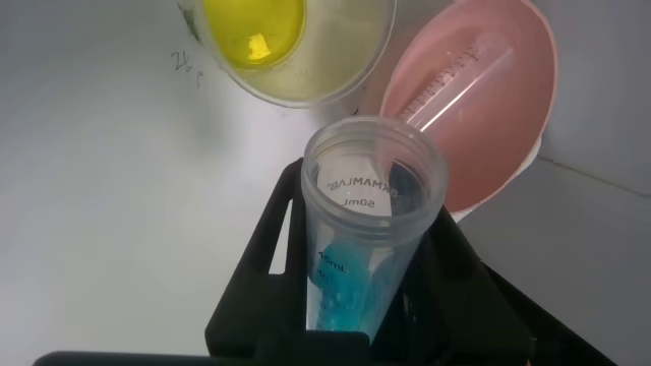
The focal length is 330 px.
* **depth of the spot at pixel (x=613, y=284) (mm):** 422
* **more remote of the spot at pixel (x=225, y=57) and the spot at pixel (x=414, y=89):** spot at pixel (x=414, y=89)
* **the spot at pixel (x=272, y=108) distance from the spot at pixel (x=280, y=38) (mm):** 48
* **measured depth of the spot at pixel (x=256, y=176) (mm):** 261
